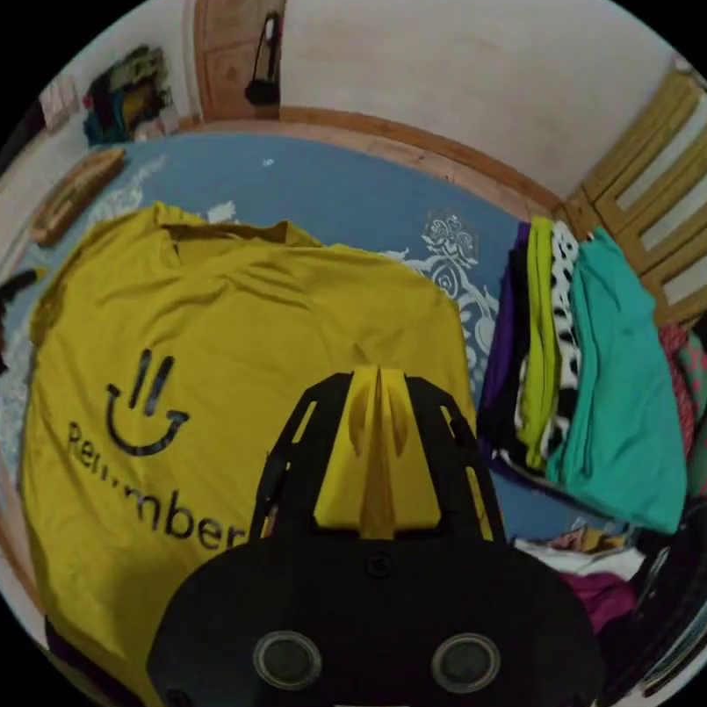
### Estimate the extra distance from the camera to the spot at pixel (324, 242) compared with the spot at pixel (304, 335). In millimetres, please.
My estimate is 68mm.

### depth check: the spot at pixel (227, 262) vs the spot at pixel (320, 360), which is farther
My answer is the spot at pixel (227, 262).

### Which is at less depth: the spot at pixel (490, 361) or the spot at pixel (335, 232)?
The spot at pixel (490, 361) sits closer.

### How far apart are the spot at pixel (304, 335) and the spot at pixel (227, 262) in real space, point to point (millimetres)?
182mm or so.

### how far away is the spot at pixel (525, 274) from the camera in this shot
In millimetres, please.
I'd estimate 289mm.

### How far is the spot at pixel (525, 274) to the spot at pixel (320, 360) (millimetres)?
306mm

